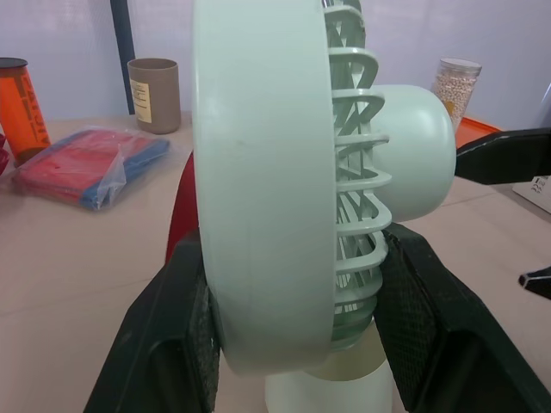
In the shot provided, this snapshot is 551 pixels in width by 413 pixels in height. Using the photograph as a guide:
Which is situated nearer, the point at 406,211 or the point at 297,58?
the point at 297,58

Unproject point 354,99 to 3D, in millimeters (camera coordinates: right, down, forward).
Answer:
(16, -22, 69)

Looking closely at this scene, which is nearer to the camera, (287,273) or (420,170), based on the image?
(287,273)

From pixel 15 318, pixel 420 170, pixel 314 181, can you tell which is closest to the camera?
pixel 314 181

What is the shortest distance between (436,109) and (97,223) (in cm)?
33.3

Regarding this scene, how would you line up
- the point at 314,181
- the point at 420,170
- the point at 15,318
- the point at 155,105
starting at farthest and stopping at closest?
1. the point at 155,105
2. the point at 15,318
3. the point at 420,170
4. the point at 314,181

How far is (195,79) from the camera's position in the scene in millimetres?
61

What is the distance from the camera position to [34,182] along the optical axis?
0.361m

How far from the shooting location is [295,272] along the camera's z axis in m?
0.062

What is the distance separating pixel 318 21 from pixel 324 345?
0.065 m

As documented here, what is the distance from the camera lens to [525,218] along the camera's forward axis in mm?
411

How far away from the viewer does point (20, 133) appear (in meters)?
0.394

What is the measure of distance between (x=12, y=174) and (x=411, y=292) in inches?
17.72

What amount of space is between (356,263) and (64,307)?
26.4 cm

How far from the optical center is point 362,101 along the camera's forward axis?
0.070 metres

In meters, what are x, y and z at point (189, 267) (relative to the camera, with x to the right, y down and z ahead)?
(-0.017, 0.012, 0.067)

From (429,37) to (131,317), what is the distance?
1.022m

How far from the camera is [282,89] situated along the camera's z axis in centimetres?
6.1

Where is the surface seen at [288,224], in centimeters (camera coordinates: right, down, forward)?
(0.2, 0.3, 6.0)

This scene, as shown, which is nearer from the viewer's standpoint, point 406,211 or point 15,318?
point 406,211

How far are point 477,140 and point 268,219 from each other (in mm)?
162

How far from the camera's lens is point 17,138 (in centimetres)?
39.6

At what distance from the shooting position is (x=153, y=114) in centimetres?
48.8
